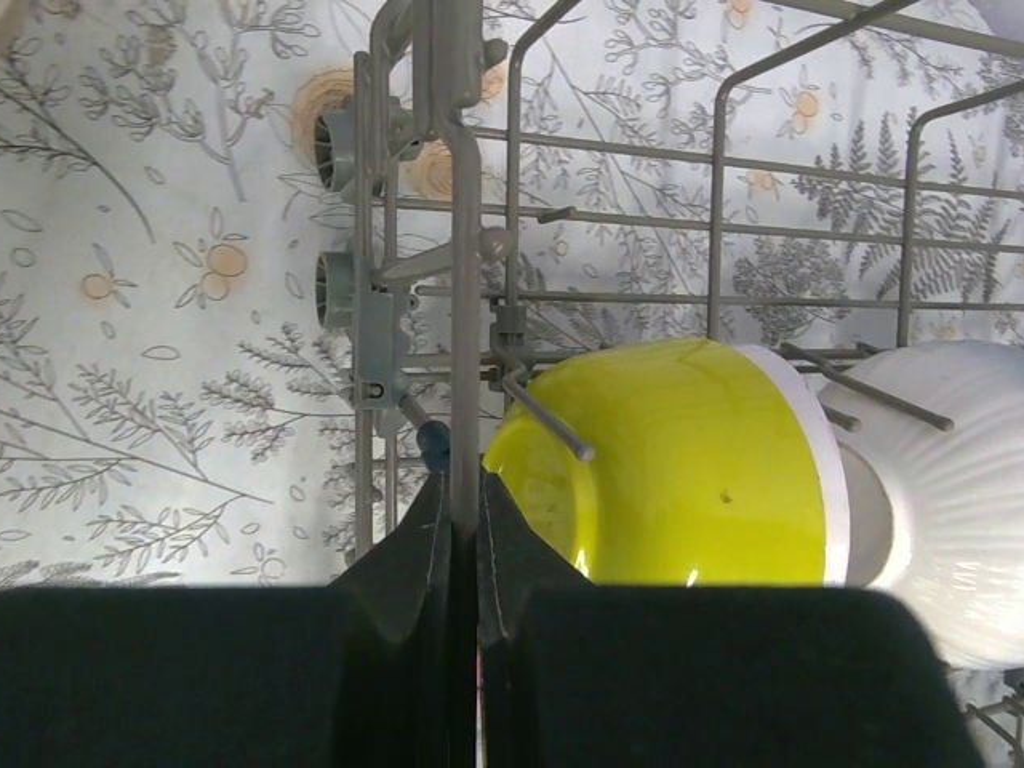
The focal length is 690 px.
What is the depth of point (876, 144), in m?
0.341
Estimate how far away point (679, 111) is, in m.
0.299
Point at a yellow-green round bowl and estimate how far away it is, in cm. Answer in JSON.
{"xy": [704, 503], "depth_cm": 15.8}
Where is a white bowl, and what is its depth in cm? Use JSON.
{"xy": [1002, 512], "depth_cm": 20.0}
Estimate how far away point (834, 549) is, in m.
0.163
